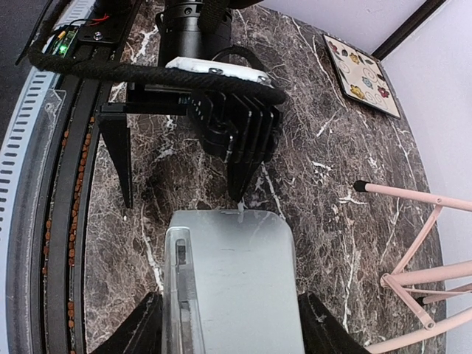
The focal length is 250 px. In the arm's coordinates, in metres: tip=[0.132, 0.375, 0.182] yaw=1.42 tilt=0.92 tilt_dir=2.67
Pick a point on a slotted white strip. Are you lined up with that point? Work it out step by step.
Slotted white strip: at (38, 82)
Going straight down, the gripper lands at: (168, 289)
Error right in the image ≈ -0.209 m
Error up in the image ≈ 0.230 m
Image right, in the arm's axes = (cos(yaw), sin(yaw)) = (cos(1.42), sin(1.42)) = (0.150, 0.989)
Image up, in the arm's axes = (-sin(yaw), cos(yaw)) = (-0.989, 0.150)
Move = error right · image right + error up · image up = -0.209 · (0.150, 0.989) + 0.230 · (-0.989, 0.150) = (-0.259, -0.172) m
Target = tip + move = (0.132, 0.375) + (-0.259, -0.172) = (-0.127, 0.203) m
Length of the move = √((-0.259)² + (-0.172)²) = 0.311 m
Lined up (within 0.02 m)? 0.311 ≥ 0.02, so no
